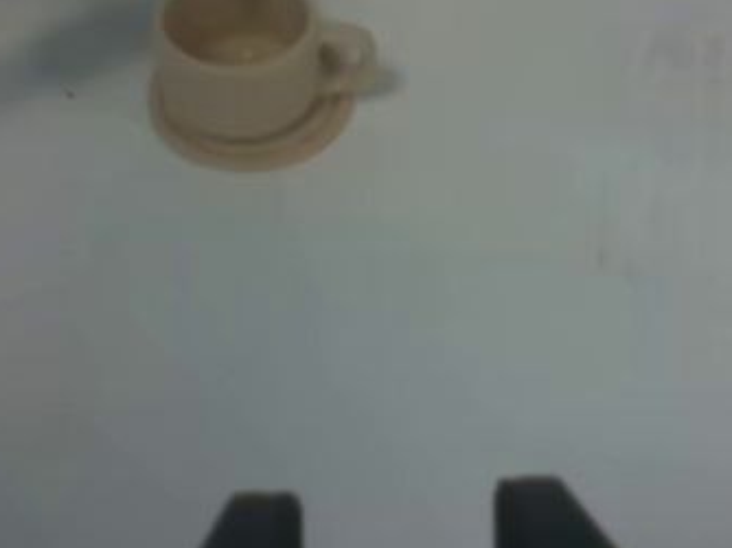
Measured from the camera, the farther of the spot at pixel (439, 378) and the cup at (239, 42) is the cup at (239, 42).
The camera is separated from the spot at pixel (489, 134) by 468 mm.
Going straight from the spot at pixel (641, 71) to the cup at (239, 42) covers 148 mm.
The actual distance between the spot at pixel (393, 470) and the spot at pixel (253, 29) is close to 173 mm.
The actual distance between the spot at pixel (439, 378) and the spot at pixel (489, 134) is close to 104 mm.
